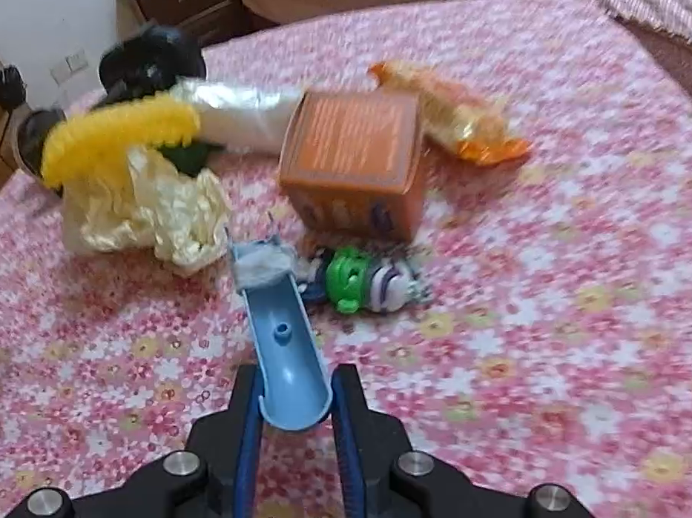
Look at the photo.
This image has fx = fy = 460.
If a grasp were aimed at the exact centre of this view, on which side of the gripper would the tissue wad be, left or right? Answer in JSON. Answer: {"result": "left"}
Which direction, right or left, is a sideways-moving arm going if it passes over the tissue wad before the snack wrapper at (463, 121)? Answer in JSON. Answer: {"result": "right"}
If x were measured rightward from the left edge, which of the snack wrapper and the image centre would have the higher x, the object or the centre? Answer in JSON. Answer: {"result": "the object"}
